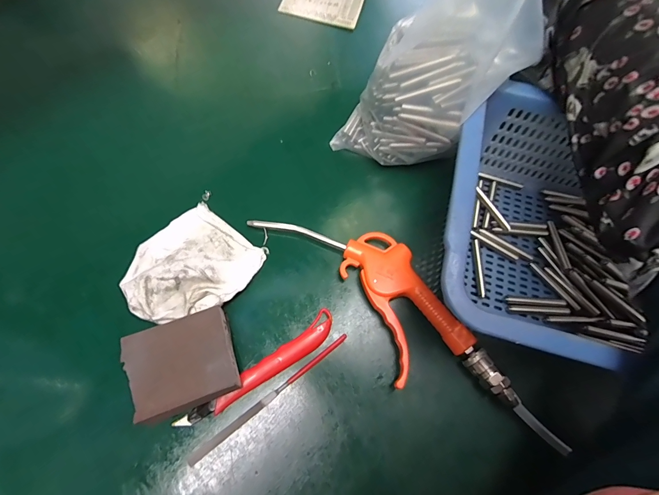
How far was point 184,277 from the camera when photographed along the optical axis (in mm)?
288

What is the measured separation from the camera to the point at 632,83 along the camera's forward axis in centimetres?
21.7

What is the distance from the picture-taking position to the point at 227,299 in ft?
0.952

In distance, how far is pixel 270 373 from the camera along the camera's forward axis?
0.275m

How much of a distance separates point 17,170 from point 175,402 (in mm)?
765

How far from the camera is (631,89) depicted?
21.9cm

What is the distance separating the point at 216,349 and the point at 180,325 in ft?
0.124

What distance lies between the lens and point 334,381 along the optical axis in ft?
0.939

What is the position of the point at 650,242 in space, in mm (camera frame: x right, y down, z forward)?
(187, -3, 190)

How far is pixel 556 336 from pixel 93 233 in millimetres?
972

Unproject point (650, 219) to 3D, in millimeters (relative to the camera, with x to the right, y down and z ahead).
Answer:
(189, -16, 192)

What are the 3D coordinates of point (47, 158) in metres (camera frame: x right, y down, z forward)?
(-0.635, -0.199, 0.731)

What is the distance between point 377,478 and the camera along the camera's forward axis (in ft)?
0.863

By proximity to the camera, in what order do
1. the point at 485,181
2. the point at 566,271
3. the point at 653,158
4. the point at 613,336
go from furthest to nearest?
the point at 485,181 > the point at 566,271 > the point at 613,336 > the point at 653,158

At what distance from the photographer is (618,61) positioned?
0.225 meters

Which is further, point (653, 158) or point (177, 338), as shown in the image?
point (177, 338)

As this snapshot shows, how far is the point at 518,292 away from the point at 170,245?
34.5 centimetres

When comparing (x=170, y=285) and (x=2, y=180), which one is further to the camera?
(x=2, y=180)

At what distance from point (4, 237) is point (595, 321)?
1026 millimetres

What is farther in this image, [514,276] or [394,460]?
[514,276]

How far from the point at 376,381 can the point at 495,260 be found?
17.1 centimetres

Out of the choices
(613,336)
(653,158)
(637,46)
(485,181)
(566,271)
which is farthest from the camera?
(485,181)

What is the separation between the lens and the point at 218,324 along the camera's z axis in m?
0.274
